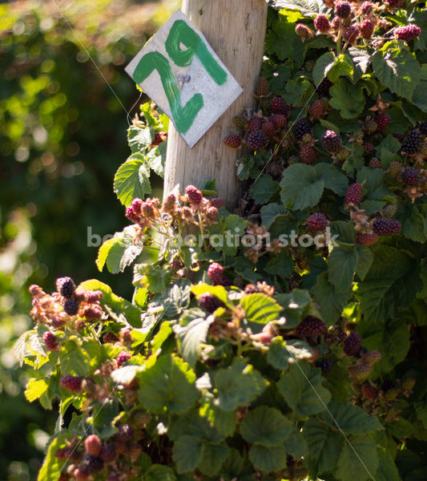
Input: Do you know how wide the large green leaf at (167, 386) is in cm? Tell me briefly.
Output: Approximately 5.0 cm.
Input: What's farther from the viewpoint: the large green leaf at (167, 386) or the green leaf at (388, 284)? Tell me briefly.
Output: The green leaf is the more distant one.
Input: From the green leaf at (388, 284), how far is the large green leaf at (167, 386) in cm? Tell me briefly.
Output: They're about 26.1 cm apart.
